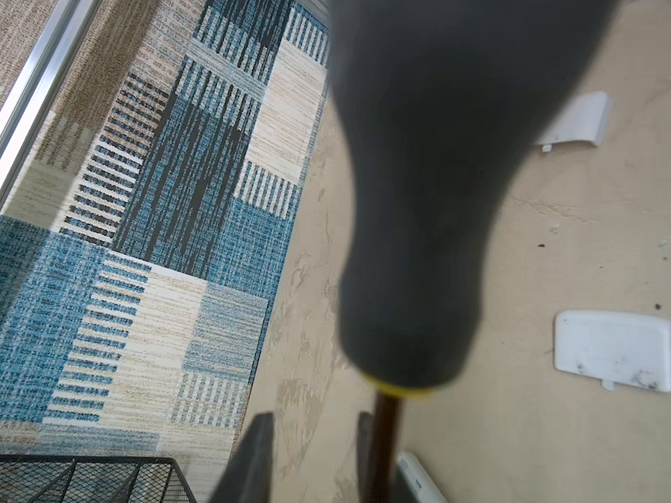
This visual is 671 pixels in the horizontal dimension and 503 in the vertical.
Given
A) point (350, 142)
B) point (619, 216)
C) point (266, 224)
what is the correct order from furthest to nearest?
point (266, 224) → point (619, 216) → point (350, 142)

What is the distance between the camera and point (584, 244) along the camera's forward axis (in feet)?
0.717

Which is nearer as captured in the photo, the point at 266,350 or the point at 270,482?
the point at 270,482

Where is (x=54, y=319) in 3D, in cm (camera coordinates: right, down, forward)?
(-36.3, 8.3, 39.5)

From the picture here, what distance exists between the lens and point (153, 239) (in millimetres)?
470

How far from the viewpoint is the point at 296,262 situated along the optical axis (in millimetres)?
510

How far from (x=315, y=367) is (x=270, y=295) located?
211mm

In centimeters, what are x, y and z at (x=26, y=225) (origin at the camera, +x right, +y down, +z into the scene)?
(-39.1, -3.0, 38.3)

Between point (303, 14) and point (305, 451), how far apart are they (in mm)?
726

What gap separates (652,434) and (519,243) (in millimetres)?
119

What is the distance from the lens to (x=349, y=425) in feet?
1.057

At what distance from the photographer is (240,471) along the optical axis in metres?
0.071

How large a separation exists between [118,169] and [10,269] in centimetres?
17.5

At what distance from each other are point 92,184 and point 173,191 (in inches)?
4.16

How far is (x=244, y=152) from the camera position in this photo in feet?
1.850

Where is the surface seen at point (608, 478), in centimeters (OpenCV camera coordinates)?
(13.7, 10.7, 17.9)

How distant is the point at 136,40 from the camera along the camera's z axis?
18.64 inches

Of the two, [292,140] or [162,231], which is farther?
[292,140]

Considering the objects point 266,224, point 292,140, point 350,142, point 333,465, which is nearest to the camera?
point 350,142

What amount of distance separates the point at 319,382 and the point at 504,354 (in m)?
0.211

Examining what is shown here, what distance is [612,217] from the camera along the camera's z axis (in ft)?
0.695

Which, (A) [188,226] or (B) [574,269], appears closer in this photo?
(B) [574,269]

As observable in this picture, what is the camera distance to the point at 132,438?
1.433 ft
